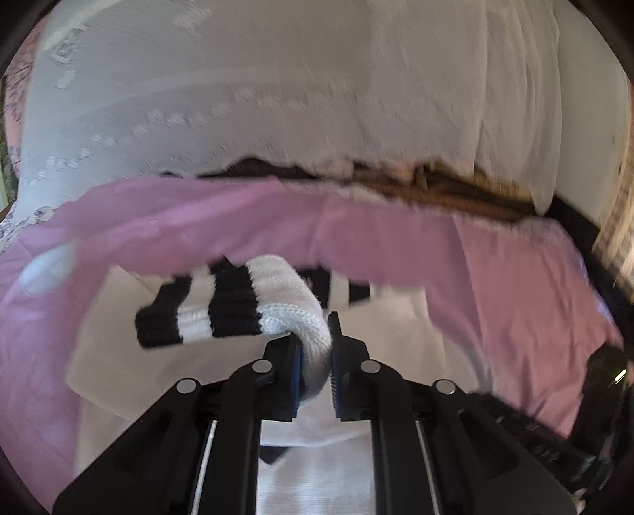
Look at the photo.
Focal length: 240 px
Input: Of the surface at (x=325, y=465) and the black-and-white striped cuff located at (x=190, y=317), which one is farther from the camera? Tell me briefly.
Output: The surface at (x=325, y=465), I'd say.
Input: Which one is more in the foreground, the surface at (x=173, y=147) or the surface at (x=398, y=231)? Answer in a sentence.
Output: The surface at (x=398, y=231) is nearer the lens.
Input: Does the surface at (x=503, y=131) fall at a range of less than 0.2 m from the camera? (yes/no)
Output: no
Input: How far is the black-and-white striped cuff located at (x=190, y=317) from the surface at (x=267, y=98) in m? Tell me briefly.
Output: Approximately 0.533 m.
